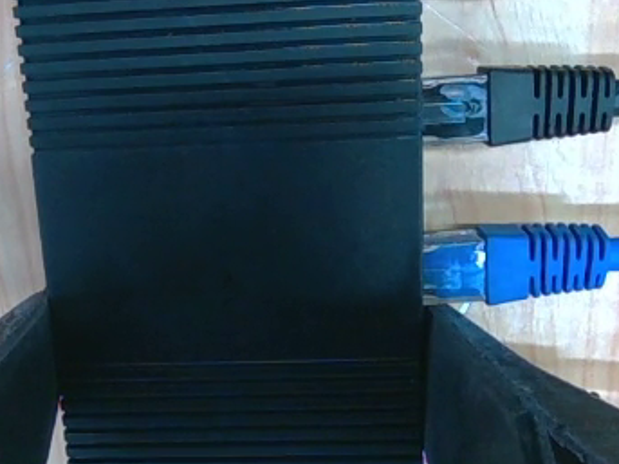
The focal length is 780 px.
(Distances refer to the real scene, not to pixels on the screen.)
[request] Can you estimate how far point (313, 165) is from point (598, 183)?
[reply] 61 millimetres
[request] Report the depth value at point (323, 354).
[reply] 135 millimetres
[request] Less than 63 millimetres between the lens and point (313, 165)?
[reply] no
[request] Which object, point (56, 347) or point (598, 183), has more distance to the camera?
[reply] point (598, 183)
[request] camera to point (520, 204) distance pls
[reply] 156 millimetres
